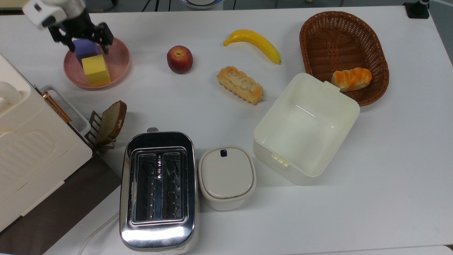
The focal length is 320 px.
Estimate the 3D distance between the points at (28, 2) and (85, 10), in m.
0.12
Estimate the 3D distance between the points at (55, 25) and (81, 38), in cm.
6.4
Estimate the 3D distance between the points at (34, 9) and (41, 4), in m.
0.02
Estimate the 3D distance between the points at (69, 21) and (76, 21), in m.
0.01
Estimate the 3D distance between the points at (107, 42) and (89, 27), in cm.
6.1
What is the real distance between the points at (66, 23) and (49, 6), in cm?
6.2
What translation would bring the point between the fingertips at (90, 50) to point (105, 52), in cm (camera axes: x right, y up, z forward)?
4.6, -0.9, -0.8
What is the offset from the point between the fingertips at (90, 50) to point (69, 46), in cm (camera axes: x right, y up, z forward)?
-4.3, 0.3, -3.0
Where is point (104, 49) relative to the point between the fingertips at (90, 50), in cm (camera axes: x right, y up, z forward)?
5.0, -0.3, -2.3
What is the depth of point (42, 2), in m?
0.68
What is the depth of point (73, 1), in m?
0.69
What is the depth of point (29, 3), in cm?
68.8
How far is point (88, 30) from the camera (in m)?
0.80
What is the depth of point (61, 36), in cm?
83.6
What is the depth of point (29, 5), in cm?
68.7
